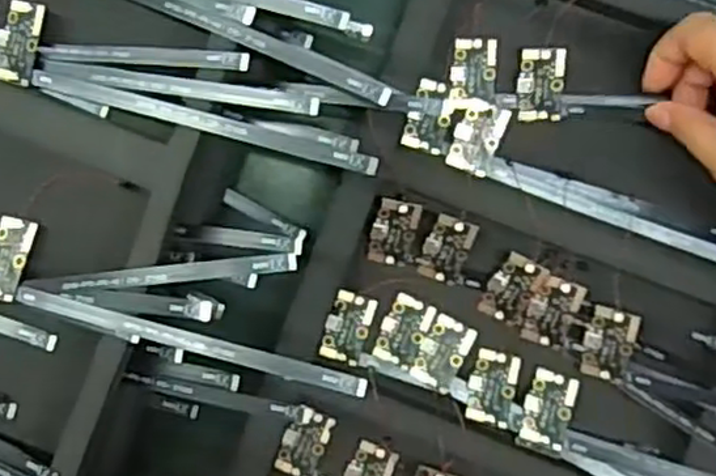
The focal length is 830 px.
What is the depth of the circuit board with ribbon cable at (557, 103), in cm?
41.6
